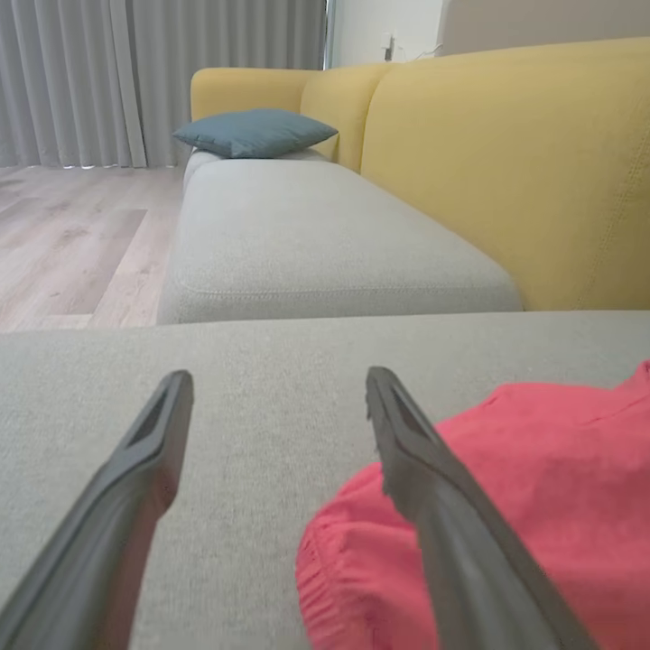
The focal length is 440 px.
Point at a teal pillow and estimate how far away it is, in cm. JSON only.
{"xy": [263, 132], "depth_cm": 159.8}
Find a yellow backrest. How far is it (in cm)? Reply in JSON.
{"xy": [604, 156], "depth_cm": 57.8}
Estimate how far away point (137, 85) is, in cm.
322.9
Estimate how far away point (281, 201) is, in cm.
94.2
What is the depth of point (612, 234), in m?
0.594
